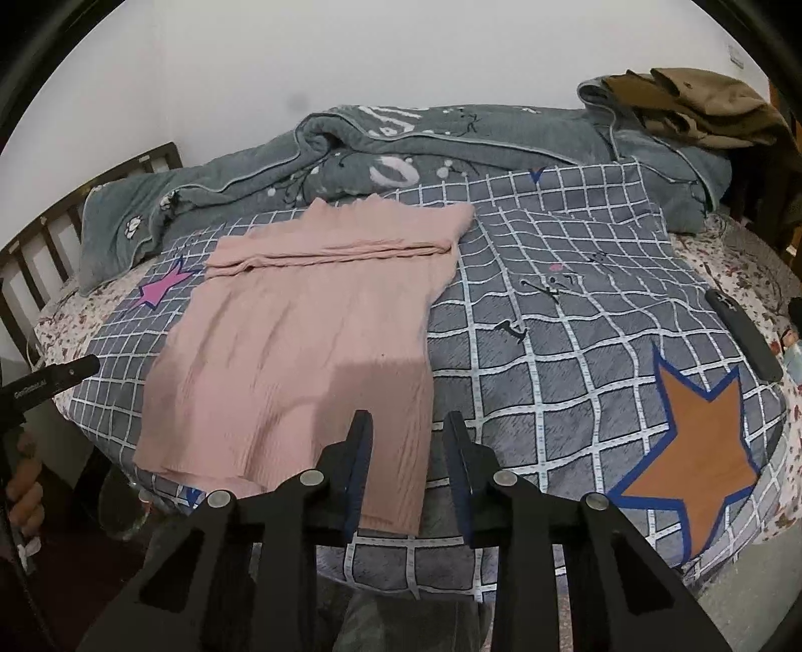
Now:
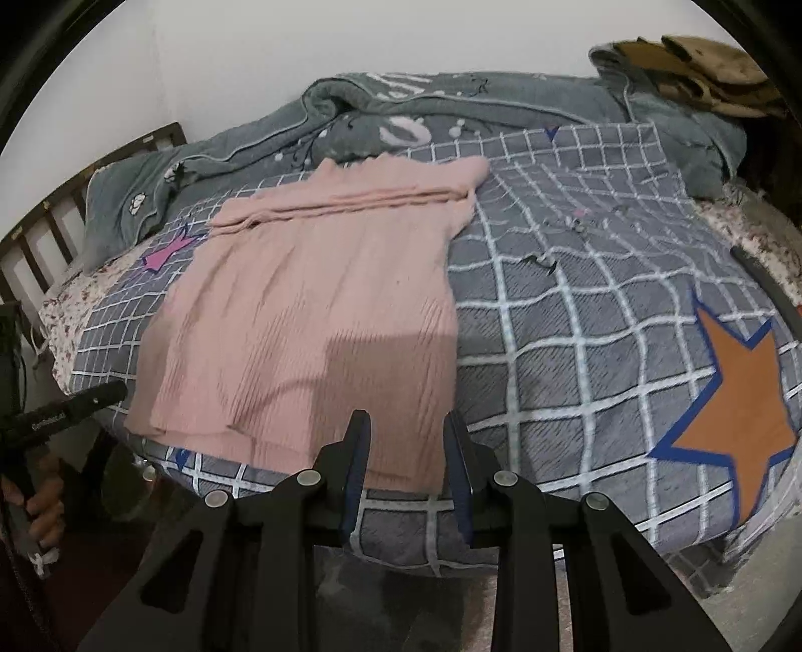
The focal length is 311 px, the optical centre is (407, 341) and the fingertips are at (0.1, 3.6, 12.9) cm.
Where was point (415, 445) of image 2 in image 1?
[397, 493]
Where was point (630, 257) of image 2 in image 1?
[599, 318]
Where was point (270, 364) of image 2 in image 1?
[273, 422]
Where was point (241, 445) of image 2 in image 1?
[251, 490]
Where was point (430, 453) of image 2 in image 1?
[410, 500]
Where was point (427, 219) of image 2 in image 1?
[412, 275]
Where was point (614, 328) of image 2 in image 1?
[573, 394]
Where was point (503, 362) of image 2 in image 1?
[472, 427]
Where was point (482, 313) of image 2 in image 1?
[457, 380]
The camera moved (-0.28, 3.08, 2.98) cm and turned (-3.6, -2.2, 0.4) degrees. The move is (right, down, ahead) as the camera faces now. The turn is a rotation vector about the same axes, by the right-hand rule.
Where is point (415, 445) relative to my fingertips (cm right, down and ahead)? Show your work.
Match in image 1: (397, 493)
Lens distortion: too large to triangulate
Depth by eye ≈ 14.5 cm
Right of the camera ≈ 0.4 cm
Down from the camera ≈ 5.0 cm
Offset = (right, down, depth) − fingertips = (0.4, 5.0, 14.5) − (0.1, 3.6, 12.9) = (0.3, 1.4, 1.6) cm
Would the fingertips close on that exact spot? maybe
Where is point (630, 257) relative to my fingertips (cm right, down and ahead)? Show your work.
Match in image 1: (599, 318)
Lens distortion: too large to triangulate
Depth by eye ≈ 18.9 cm
Right of the camera ≈ 17.4 cm
Down from the camera ≈ -6.6 cm
Offset = (right, down, depth) − fingertips = (17.4, -6.6, 18.9) − (0.1, 3.6, 12.9) = (17.3, -10.2, 6.0) cm
Would the fingertips close on that exact spot? no
